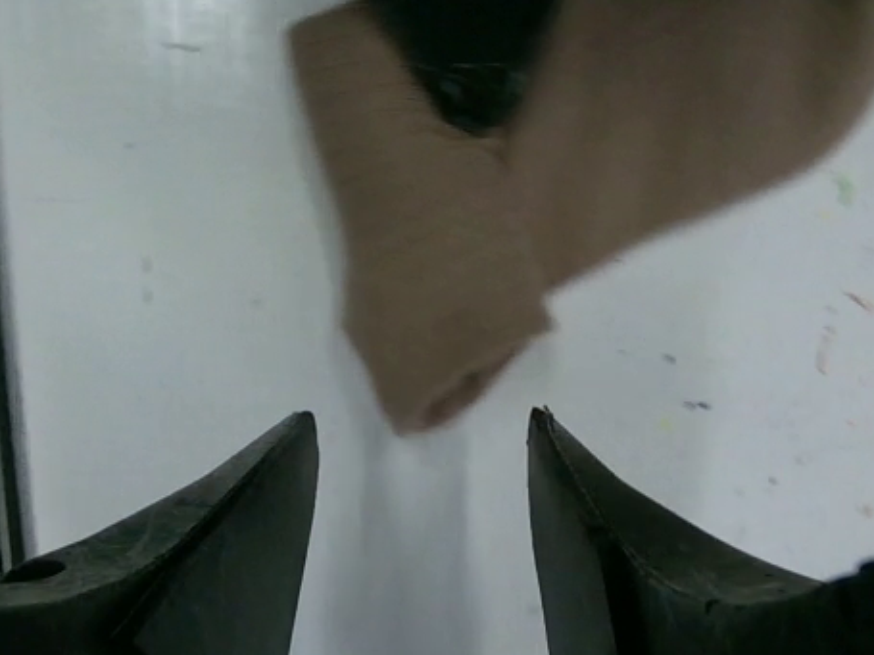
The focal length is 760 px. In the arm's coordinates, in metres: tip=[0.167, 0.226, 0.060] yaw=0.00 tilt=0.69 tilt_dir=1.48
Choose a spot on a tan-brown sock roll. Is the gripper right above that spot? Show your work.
Tan-brown sock roll: at (723, 39)
Where the gripper would land: (417, 410)
Error right in the image ≈ 0.078 m
Error up in the image ≈ 0.084 m
Image right, in the arm's axes = (cos(yaw), sin(yaw)) = (cos(0.00), sin(0.00)) = (1.000, 0.000)
Image up, in the arm's axes = (-sin(yaw), cos(yaw)) = (0.000, 1.000)
Move = error right * image right + error up * image up = 0.078 * (1.000, 0.000) + 0.084 * (0.000, 1.000) = (0.078, 0.084) m
Target = tip + move = (0.167, 0.226) + (0.078, 0.084) = (0.245, 0.310) m
Distance to move = sqrt(0.078^2 + 0.084^2) = 0.115 m
Lined up (within 0.02 m)? 0.115 >= 0.02, so no
